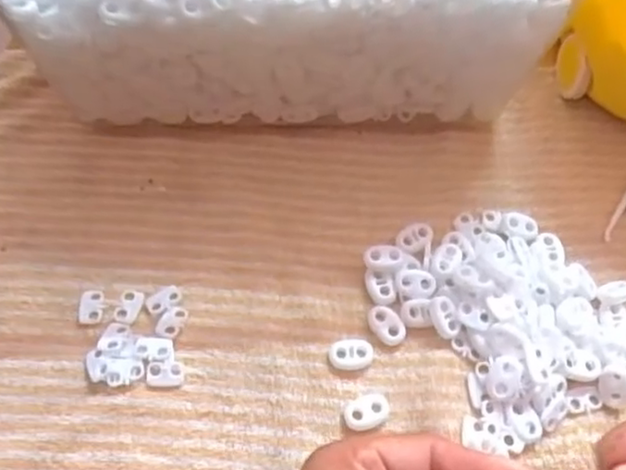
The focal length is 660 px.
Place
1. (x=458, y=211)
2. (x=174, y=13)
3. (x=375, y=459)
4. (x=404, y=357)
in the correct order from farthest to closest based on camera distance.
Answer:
(x=458, y=211)
(x=404, y=357)
(x=174, y=13)
(x=375, y=459)

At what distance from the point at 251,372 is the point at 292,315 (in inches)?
1.45

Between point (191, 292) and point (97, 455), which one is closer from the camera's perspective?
point (97, 455)

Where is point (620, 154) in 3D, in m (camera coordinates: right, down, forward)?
(0.191, -0.050, 0.404)

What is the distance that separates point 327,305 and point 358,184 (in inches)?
3.13

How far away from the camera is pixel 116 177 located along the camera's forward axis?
389 mm

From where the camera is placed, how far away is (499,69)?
1.144 ft

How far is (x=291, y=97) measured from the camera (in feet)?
1.221

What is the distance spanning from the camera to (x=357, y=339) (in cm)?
34.1

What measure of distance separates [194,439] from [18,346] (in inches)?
4.08

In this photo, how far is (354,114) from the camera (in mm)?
389

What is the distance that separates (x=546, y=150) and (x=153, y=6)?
0.247 m

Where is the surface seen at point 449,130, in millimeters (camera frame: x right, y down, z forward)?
(85, -64, 407)

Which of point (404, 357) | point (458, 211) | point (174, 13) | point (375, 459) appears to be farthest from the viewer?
point (458, 211)

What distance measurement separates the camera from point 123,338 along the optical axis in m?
0.339

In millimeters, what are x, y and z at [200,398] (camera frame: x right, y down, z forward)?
(-56, 81, 329)

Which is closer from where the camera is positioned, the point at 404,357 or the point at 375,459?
the point at 375,459

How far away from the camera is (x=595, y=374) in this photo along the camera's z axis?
12.90 inches

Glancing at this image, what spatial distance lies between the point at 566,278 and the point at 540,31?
127mm

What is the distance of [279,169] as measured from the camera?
1.293 feet

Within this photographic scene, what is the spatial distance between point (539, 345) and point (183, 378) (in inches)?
7.07

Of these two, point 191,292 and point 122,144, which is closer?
point 191,292

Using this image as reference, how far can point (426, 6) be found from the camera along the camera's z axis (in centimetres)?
30.5
